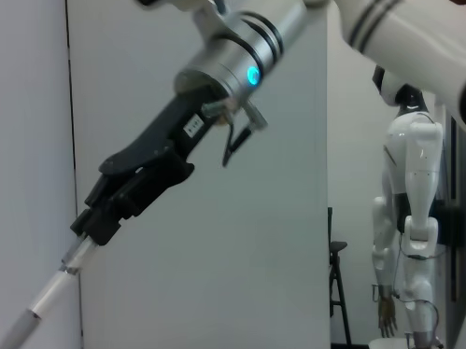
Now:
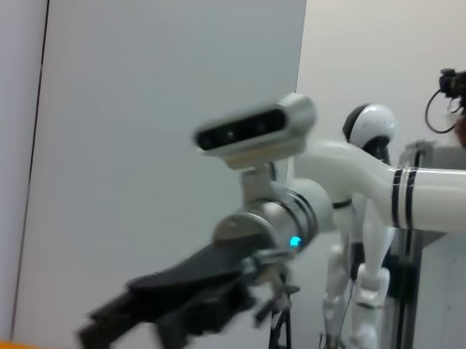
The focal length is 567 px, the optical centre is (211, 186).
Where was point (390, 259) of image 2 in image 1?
[437, 206]
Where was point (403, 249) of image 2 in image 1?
[449, 194]
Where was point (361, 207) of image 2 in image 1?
[401, 158]
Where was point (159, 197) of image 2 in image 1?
[202, 198]
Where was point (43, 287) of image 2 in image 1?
[104, 297]
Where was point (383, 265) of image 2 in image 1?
[430, 215]
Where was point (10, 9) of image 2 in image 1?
[33, 39]
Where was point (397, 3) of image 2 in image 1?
out of view
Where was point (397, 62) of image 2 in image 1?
[420, 0]
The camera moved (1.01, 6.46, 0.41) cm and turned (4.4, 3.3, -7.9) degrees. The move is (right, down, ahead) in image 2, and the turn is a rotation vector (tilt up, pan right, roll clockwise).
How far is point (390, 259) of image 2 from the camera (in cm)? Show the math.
Match in image 1: (437, 206)
Lens distortion: small
Corrected for the turn = (437, 206) rotated by (-4.4, -3.3, 7.9) degrees = (394, 277)
Parallax in y = 277 − 259 = 18 px
Pixels from centre = 277 − 186 = 91 px
Depth = (focal length × move down − pixels from centre × move ahead) ÷ parallax = (567 × 6.46 − 91 × 0.41) ÷ 18 = (3662.82 − 37.31) ÷ 18 = 3625.51 ÷ 18 = 201.4 cm
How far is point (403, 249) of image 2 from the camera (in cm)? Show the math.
Match in image 1: (449, 194)
Lens distortion: small
Corrected for the turn = (449, 194) rotated by (-4.4, -3.3, 7.9) degrees = (407, 267)
Parallax in y = 267 − 249 = 18 px
Pixels from centre = 267 − 186 = 81 px
Depth = (focal length × move down − pixels from centre × move ahead) ÷ parallax = (567 × 6.46 − 81 × 0.41) ÷ 18 = (3662.82 − 33.21) ÷ 18 = 3629.61 ÷ 18 = 201.6 cm
